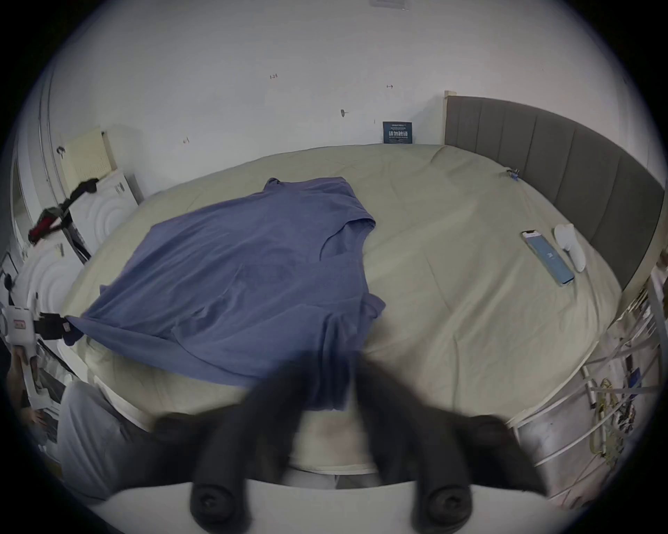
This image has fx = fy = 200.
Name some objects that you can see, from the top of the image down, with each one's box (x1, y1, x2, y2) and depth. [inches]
1. dark blue box: [383, 121, 412, 144], 36.3 in
2. small blue object: [67, 177, 384, 409], 9.6 in

